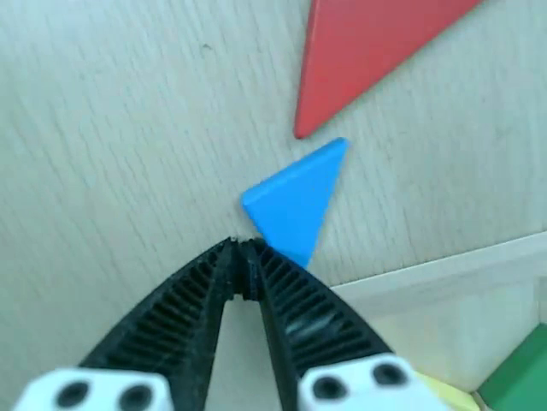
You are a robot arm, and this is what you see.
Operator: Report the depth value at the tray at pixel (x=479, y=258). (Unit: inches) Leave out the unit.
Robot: 4.9
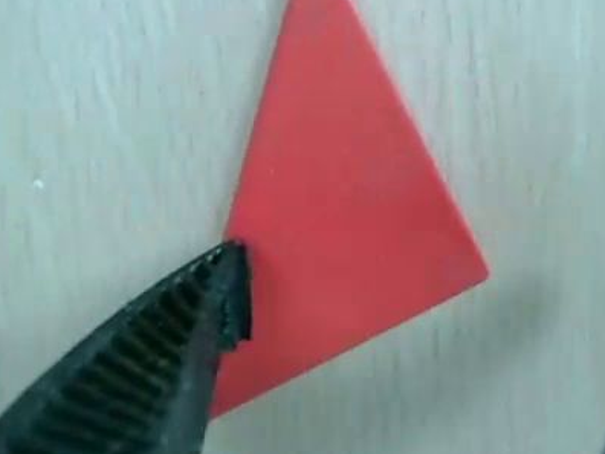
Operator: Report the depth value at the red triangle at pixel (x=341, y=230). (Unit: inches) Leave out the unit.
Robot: 5.1
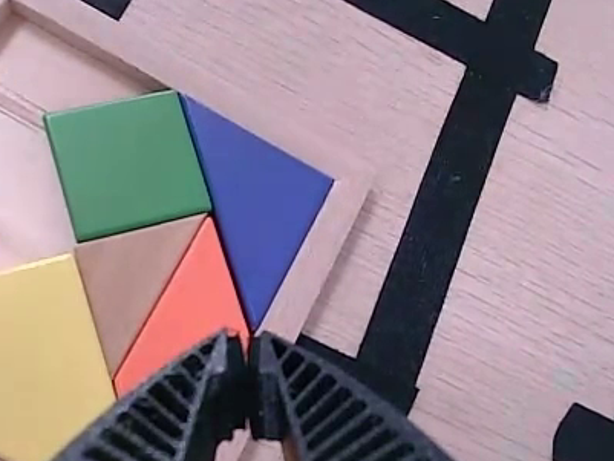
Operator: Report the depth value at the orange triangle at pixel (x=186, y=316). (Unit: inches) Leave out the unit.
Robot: 6.8
